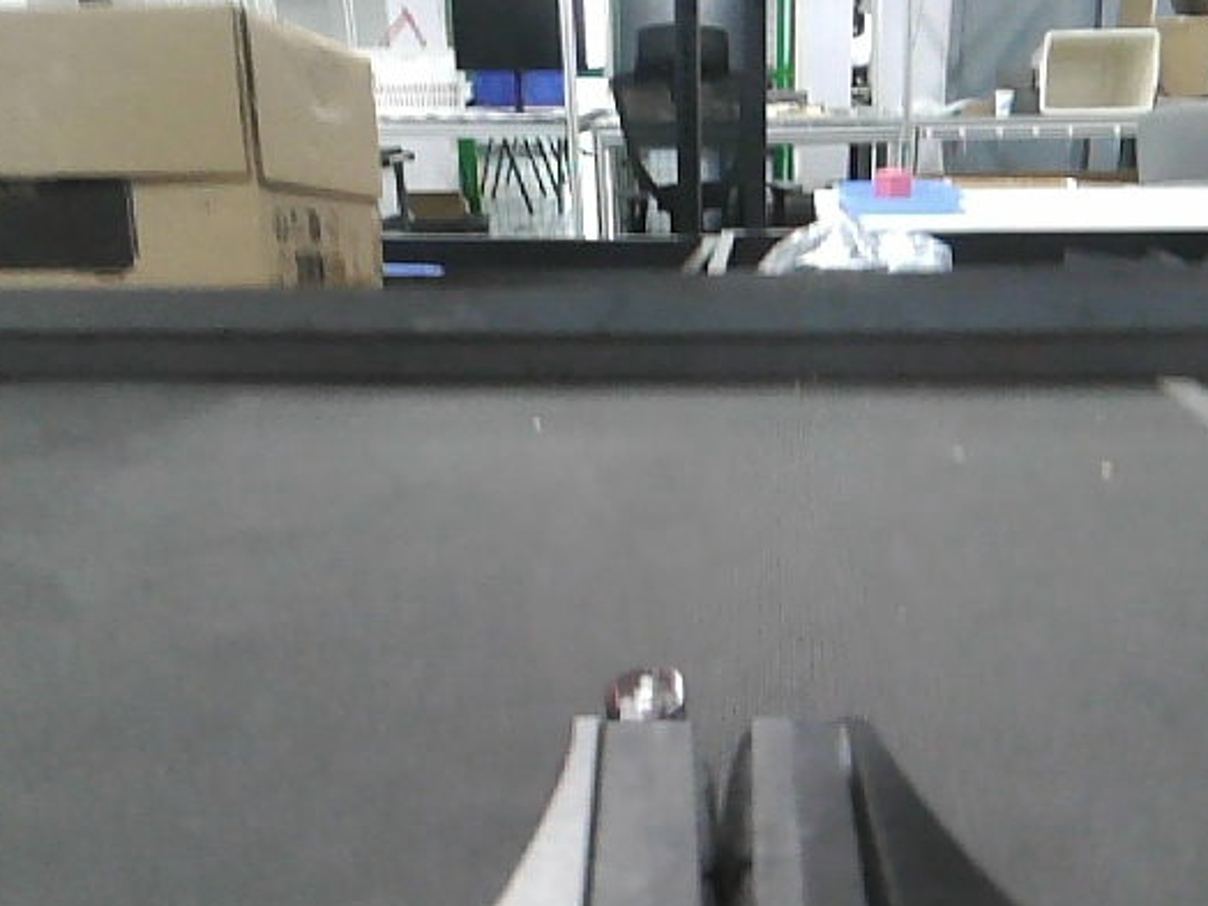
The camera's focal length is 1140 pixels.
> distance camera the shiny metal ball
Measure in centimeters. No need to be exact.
Somewhere near 41 centimetres.
